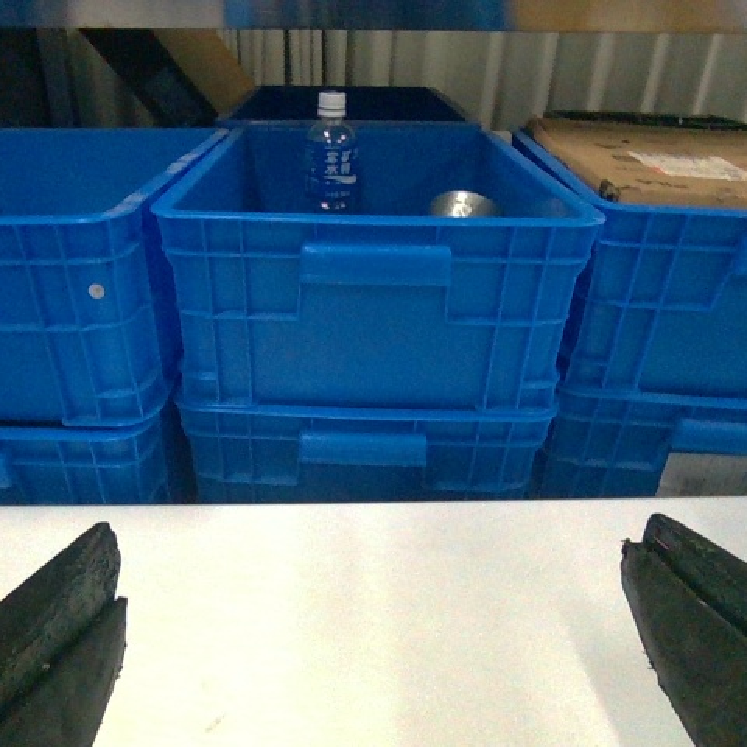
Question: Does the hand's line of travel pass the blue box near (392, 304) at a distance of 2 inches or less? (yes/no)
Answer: no

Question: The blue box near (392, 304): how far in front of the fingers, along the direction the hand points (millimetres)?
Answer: 346 millimetres

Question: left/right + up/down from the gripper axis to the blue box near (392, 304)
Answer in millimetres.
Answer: 42 millimetres right / 108 millimetres down

